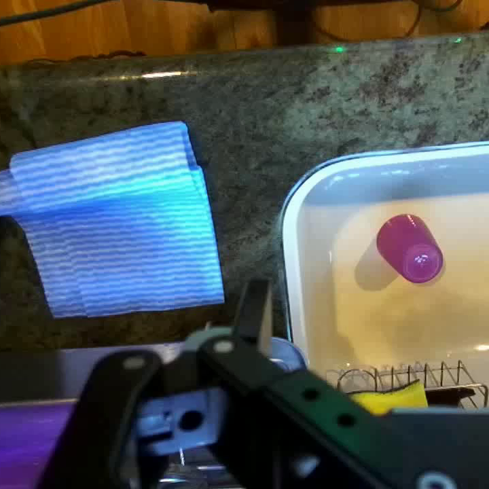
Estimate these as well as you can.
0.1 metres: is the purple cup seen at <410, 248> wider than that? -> no
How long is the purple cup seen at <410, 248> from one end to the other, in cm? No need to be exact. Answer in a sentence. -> Judging from the image, the purple cup seen at <410, 248> is about 10 centimetres long.
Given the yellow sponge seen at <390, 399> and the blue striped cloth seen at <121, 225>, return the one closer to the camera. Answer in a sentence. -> Comparing the yellow sponge seen at <390, 399> with the blue striped cloth seen at <121, 225>, the nearer to the camera is the blue striped cloth.
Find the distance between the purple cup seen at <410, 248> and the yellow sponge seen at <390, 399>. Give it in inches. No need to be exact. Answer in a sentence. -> The distance separating the purple cup seen at <410, 248> and the yellow sponge seen at <390, 399> is roughly 7 inches.
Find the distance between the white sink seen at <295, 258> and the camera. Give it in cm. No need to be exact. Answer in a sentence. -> Looking through the camera, the white sink seen at <295, 258> is about 46 centimetres away.
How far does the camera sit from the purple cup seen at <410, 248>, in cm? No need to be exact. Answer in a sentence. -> The distance from the camera to the purple cup seen at <410, 248> is 61 centimetres.
